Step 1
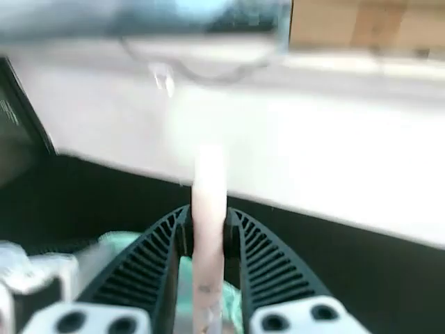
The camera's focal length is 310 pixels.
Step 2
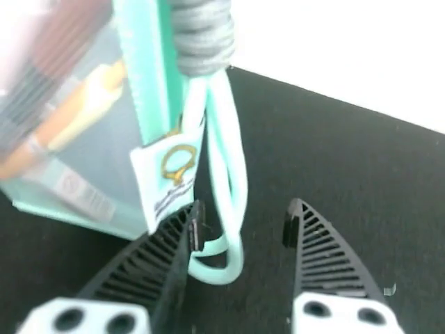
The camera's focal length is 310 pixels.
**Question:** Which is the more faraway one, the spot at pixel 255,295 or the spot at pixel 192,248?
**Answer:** Of the spot at pixel 255,295 and the spot at pixel 192,248, the one farther from the camera is the spot at pixel 255,295.

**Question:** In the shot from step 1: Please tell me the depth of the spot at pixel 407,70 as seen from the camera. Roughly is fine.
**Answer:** From the lens, the spot at pixel 407,70 is about 29 centimeters away.

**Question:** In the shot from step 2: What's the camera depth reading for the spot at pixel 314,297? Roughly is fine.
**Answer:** The distance between the lens and the spot at pixel 314,297 is 8 centimeters.

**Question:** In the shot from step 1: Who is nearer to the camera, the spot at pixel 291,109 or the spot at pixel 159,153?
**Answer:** For the spot at pixel 291,109 versus the spot at pixel 159,153, closer to the camera is the spot at pixel 291,109.

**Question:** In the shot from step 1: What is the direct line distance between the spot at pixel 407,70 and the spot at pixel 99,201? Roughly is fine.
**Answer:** Taking depth into account, the spot at pixel 407,70 and the spot at pixel 99,201 are 52 centimeters apart.

